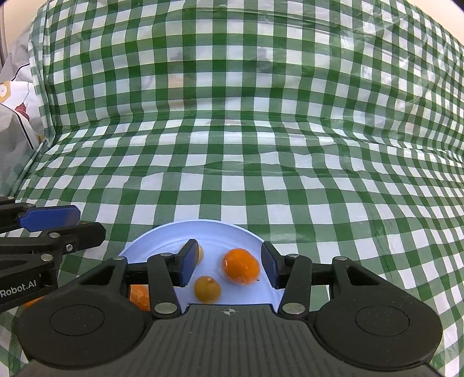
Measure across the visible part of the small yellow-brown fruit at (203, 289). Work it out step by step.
True size ≈ 2.6 cm
Edges: (193, 289), (221, 289)
Size in the image = 221 - 193 = 28 px
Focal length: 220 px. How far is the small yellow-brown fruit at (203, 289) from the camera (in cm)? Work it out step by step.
Depth = focal length × true size / size in the image = 220 × 2.6 / 28 = 20.4 cm
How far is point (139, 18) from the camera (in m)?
0.310
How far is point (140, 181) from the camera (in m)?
0.317
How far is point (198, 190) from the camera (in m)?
0.310
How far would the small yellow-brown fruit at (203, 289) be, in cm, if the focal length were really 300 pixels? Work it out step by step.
Depth = focal length × true size / size in the image = 300 × 2.6 / 28 = 27.9 cm
